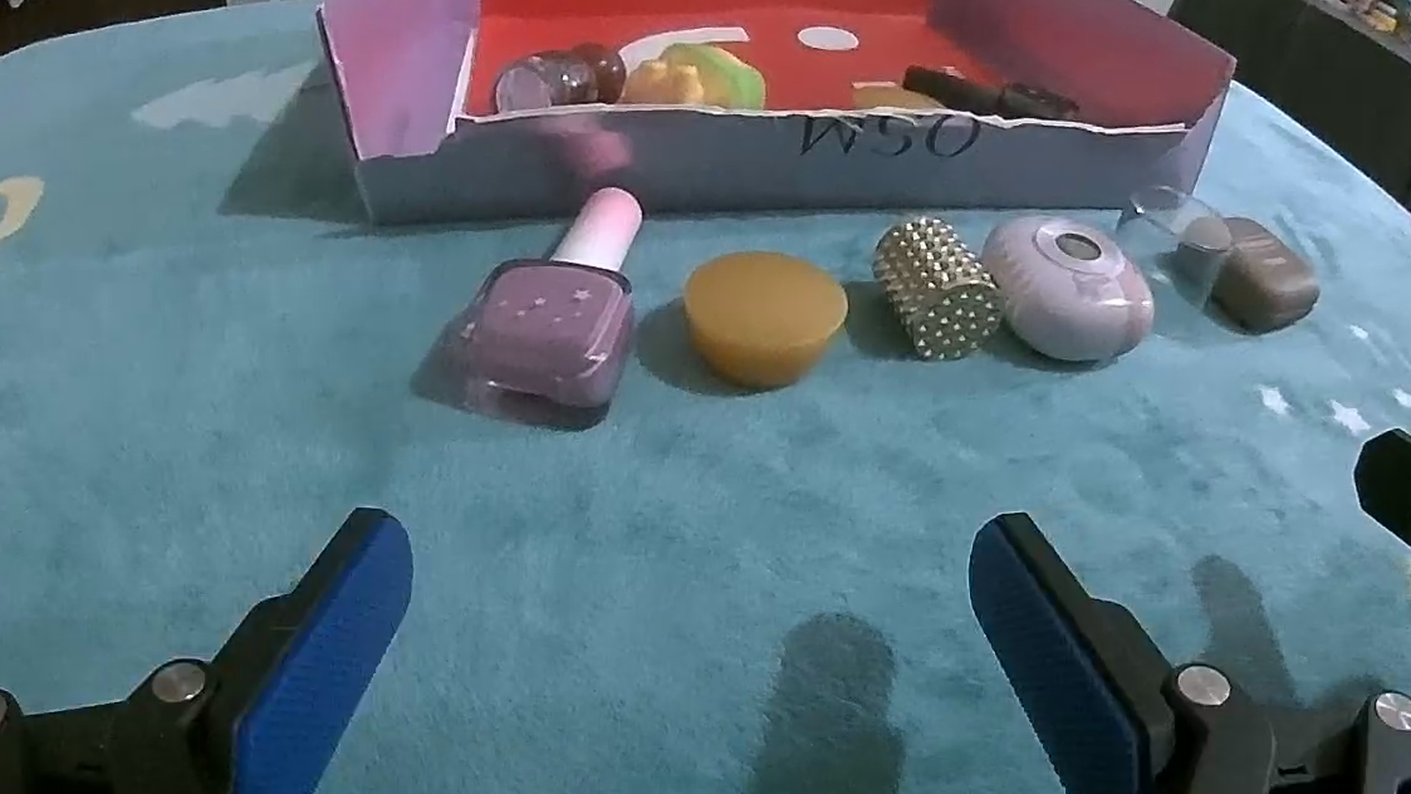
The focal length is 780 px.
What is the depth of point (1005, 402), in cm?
17.9
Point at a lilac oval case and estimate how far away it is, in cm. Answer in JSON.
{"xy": [1066, 285], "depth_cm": 18.4}
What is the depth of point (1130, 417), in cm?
17.6
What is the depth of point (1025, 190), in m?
0.25
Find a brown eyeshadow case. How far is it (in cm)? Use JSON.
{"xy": [1258, 271], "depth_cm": 20.8}
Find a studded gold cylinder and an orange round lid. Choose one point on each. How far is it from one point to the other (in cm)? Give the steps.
Studded gold cylinder: pixel (936, 289), depth: about 18.0 cm
Orange round lid: pixel (765, 310), depth: about 17.7 cm
Difference across the image: about 4.2 cm
Depth difference = 18.0 - 17.7 = 0.3 cm
Straight-line distance = sqrt(difference across the image^2 + depth difference^2) = sqrt(4.2^2 + 0.3^2) = 4.2 cm
